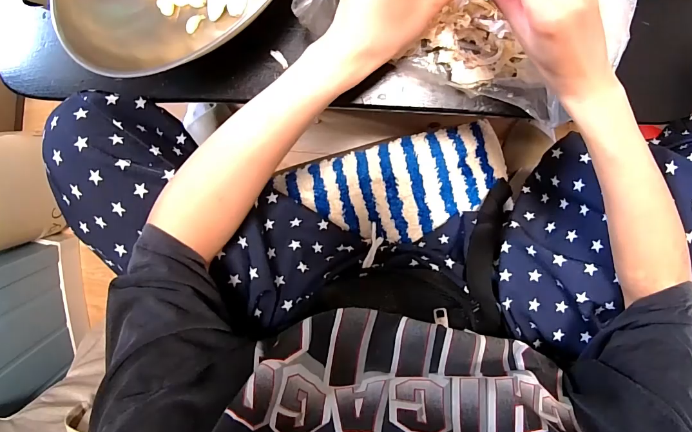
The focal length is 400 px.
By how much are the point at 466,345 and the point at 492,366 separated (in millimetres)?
31

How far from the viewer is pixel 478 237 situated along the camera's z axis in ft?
1.462

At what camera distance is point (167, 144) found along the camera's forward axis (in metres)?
0.354

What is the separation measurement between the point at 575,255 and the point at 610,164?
0.418ft

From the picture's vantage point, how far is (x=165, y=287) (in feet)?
0.838

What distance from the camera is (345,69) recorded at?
0.785 ft

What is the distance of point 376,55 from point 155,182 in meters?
0.216

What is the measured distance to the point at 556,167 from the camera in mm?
371

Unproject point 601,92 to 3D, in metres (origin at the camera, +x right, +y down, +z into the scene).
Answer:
(0.175, -0.087, 0.224)

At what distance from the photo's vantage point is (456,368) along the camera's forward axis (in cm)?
29.3

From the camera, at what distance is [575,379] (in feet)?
0.896

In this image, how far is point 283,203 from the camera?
1.357 feet

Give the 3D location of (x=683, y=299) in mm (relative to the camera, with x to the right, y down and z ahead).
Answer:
(268, 71, 228)

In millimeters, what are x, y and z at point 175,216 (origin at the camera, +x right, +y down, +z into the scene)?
(-127, 1, 275)

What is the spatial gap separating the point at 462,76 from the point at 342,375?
0.266 metres

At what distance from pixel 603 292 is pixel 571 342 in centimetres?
7.5

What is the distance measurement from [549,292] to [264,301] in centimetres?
28.9

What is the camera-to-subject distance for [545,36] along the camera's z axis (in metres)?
0.196
